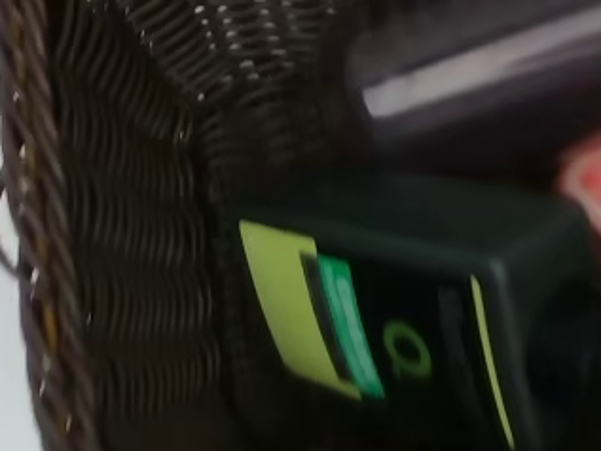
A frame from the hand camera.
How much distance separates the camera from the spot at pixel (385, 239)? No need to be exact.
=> That's 25 cm.
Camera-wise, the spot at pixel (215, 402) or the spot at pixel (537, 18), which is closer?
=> The spot at pixel (537, 18) is closer.
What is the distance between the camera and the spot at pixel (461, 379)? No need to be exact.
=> It's roughly 25 cm from the lens.
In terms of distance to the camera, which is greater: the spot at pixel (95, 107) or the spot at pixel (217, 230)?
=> The spot at pixel (217, 230) is the farther one.
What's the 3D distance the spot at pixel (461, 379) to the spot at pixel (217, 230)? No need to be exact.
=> About 13 cm apart.
